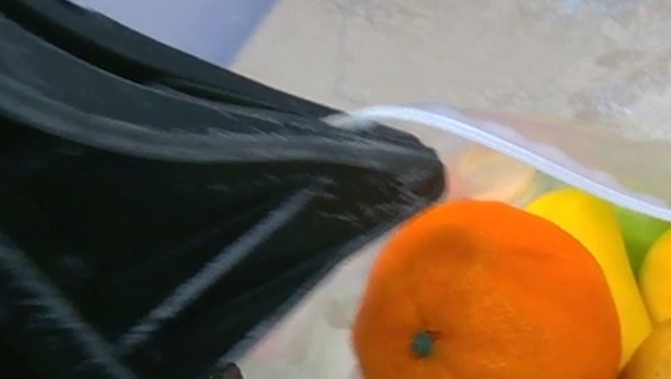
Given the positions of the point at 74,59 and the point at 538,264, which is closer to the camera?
the point at 74,59

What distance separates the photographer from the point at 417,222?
193 millimetres

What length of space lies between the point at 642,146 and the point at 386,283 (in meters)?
0.22

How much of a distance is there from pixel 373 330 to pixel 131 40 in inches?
3.58

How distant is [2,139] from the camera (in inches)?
4.11

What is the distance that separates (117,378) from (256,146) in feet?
0.15

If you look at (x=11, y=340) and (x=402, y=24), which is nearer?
(x=11, y=340)

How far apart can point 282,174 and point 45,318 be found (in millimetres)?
46

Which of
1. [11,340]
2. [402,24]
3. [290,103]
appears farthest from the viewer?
[402,24]

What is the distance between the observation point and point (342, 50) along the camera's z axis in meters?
0.54

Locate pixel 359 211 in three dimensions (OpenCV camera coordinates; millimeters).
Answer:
(5, 5, 157)

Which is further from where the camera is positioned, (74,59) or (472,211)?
(472,211)

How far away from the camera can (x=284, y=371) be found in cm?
45.2

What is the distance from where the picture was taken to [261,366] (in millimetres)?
462

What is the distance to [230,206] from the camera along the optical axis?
13.9cm

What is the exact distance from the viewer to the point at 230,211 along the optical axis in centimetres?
14.0

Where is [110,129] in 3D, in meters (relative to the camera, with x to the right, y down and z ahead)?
(-0.031, -0.008, 0.114)

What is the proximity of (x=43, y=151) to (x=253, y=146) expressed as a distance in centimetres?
3.5

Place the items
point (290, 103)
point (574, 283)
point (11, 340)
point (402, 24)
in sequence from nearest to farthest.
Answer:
point (11, 340) → point (290, 103) → point (574, 283) → point (402, 24)

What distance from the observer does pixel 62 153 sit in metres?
0.11

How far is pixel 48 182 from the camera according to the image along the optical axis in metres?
0.11

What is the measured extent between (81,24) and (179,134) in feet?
0.08

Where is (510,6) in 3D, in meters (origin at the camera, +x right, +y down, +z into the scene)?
(0.111, -0.116, 0.471)
